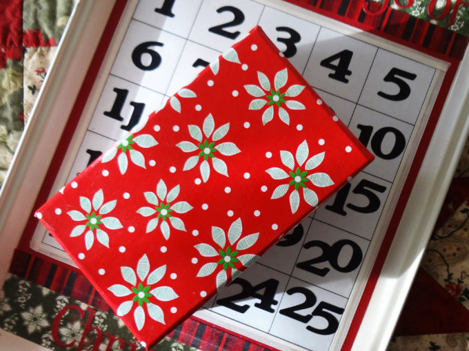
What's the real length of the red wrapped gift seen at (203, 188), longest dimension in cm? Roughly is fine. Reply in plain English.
Best guess, 16 centimeters.

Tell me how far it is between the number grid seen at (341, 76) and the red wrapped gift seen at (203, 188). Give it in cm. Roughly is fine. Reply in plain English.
Around 13 centimeters.

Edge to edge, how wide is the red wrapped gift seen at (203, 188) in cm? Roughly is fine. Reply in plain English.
Approximately 10 centimeters.

